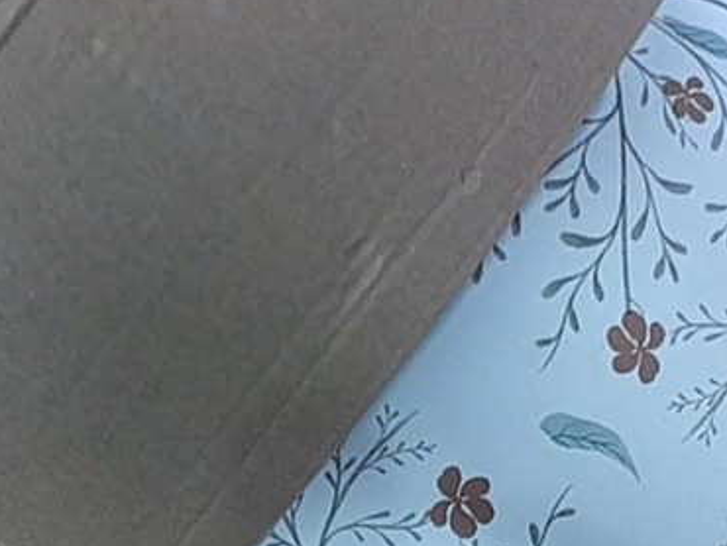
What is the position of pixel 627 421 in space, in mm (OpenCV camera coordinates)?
(73, 39, 170)

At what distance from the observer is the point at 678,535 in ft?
0.540

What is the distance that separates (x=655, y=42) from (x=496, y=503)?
14.1cm

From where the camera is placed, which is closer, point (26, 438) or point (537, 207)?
point (26, 438)

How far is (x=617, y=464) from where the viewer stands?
6.66 inches

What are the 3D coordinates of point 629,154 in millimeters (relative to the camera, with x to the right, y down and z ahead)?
(76, -34, 179)

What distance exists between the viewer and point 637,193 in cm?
17.7

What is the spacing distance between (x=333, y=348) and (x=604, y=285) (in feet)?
0.293

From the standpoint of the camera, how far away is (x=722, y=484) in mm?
165

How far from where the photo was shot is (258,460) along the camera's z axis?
0.402 feet

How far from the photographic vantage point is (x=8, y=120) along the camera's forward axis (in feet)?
0.282

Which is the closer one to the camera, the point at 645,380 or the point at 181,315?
the point at 181,315

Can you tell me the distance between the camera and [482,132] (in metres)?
0.122

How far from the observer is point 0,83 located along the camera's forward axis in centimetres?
8.4

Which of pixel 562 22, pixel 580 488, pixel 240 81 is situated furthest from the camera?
pixel 580 488

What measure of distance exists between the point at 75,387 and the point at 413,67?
0.259 ft

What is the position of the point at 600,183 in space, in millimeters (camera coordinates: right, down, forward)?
(66, -25, 179)

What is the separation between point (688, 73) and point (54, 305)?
0.180 m

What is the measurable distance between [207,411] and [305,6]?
0.071m

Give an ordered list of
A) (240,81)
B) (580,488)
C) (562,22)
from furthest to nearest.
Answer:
1. (580,488)
2. (562,22)
3. (240,81)

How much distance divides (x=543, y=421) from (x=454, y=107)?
0.093 m

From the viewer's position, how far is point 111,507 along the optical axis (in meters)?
0.112

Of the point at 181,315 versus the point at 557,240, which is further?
the point at 557,240
